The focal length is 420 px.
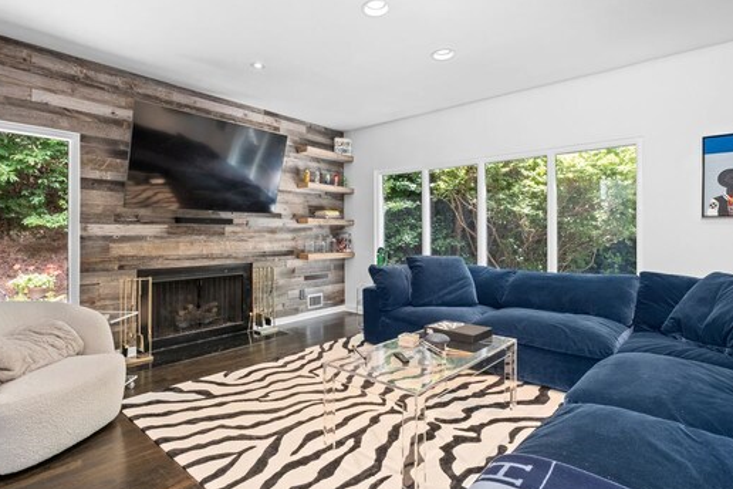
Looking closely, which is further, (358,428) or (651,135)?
(651,135)

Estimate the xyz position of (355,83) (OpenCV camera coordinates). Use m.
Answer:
(-0.11, -1.55, 3.99)

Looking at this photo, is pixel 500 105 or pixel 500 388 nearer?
pixel 500 388

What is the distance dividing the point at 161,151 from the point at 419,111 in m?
2.94

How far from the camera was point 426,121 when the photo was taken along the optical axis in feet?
16.7

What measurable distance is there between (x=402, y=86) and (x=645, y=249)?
2637 mm

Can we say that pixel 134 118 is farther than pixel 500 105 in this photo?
No

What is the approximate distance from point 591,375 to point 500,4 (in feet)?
7.37

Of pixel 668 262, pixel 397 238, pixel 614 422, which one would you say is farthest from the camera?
pixel 397 238

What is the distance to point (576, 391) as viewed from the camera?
188 cm

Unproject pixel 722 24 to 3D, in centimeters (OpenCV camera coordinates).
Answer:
(248, -154, 304)

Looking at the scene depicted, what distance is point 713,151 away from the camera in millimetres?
3355

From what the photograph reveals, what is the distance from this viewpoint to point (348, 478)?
74.5 inches

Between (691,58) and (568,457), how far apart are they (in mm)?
3654

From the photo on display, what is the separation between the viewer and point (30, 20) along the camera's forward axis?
2719 millimetres

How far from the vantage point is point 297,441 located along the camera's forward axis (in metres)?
2.20

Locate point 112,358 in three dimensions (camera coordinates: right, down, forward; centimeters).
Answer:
(-151, 68, 238)

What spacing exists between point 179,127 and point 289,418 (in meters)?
2.73

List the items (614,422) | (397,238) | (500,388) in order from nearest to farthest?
(614,422) → (500,388) → (397,238)

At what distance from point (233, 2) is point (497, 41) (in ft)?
6.34

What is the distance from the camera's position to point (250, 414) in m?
2.50

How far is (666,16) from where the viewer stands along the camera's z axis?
2900 mm

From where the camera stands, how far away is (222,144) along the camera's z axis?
13.3 feet
